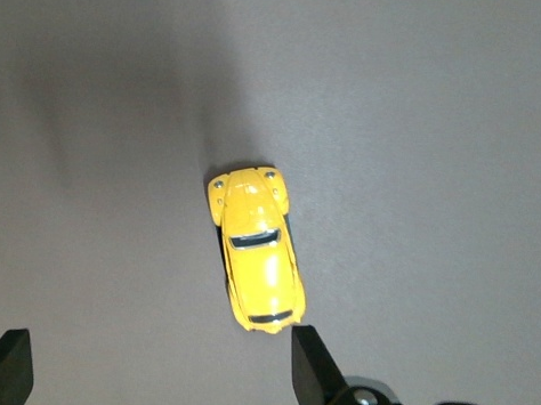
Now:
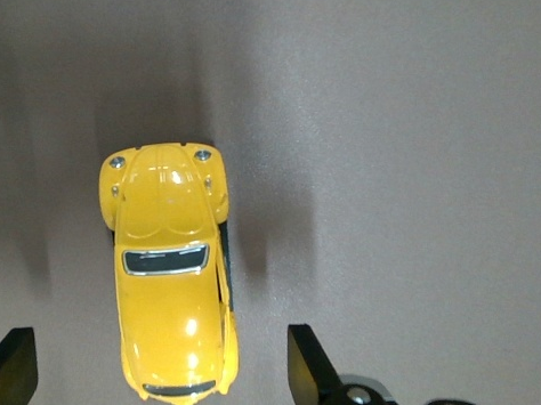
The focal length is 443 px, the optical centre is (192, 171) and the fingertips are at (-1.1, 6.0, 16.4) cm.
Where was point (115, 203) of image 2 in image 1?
[221, 209]
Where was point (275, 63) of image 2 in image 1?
[308, 111]
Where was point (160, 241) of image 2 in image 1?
[250, 228]
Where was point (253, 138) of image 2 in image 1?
[299, 158]
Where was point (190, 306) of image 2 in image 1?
[271, 267]
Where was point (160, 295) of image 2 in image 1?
[253, 260]
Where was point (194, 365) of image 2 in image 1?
[276, 304]
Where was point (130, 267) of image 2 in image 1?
[235, 245]
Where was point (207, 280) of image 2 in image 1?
[280, 250]
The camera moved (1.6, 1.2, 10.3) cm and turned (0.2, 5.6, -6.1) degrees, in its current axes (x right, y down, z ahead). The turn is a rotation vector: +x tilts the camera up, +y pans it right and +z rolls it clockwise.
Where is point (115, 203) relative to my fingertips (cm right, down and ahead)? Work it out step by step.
In image 1: (221, 209)
Lens distortion: small
Without the rotation = (221, 209) rotated by (-0.2, -5.6, 6.1) degrees = (173, 211)
Shift in x = 173 - 115 = 58 px
Pixels from centre = 173 - 192 = -19 px
Depth = (focal length × move right - pixels from centre × move ahead) / shift = (443 × 1.6 - (-19) × 10.3) / 58 = (708.8 - (-195.7)) / 58 = 904.5 / 58 = 15.6 cm
Right of the camera = (x - centre x) × depth / focal length = (115 - 192) × 15.6 / 443 = -2.7 cm
Down from the camera = (y - centre y) × depth / focal length = (203 - 171) × 15.6 / 443 = 1.1 cm
Offset = (right, down, depth) - fingertips = (-2.7, 1.1, 15.6) - (-1.1, 6.0, 16.4) = (-1.6, -4.9, -0.8) cm
Would closing now pinch that exact spot? no
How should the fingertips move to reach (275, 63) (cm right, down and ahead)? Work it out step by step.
In image 1: (308, 111)
Lens distortion: small
Without the rotation = (308, 111) rotated by (-0.2, -5.6, 6.1) degrees = (268, 124)
Shift in y = 124 - 63 = 61 px
Pixels from centre = 124 - 171 = -47 px
Depth = (focal length × move down - pixels from centre × move ahead) / shift = (443 × 1.2 - (-47) × 10.3) / 61 = (531.6 - (-484.1)) / 61 = 1015.7 / 61 = 16.7 cm
Right of the camera = (x - centre x) × depth / focal length = (275 - 192) × 16.7 / 443 = 3.1 cm
Down from the camera = (y - centre y) × depth / focal length = (63 - 171) × 16.7 / 443 = -4.1 cm
Offset = (right, down, depth) - fingertips = (3.1, -4.1, 16.7) - (-1.1, 6.0, 16.4) = (4.2, -10.1, 0.3) cm
Would closing now pinch that exact spot? no
